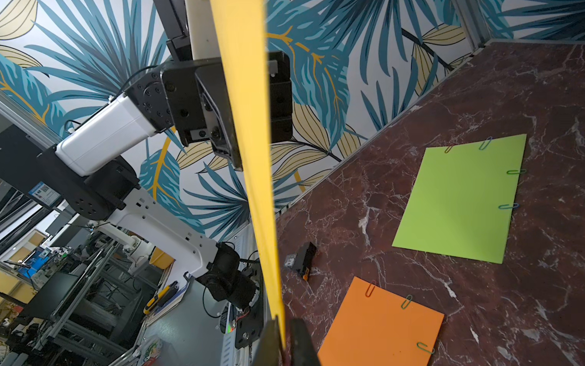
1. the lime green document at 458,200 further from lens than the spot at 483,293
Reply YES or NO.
YES
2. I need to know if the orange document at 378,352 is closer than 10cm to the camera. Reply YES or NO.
NO
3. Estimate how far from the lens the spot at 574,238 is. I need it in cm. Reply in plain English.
The distance from the camera to the spot at 574,238 is 29.9cm.
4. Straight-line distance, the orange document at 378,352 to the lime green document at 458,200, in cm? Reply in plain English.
The distance of the orange document at 378,352 from the lime green document at 458,200 is about 24.5cm.
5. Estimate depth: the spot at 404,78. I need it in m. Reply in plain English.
From the lens, the spot at 404,78 is about 0.722m away.
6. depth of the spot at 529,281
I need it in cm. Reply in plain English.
From the viewpoint of this photo, the spot at 529,281 is 30.1cm away.
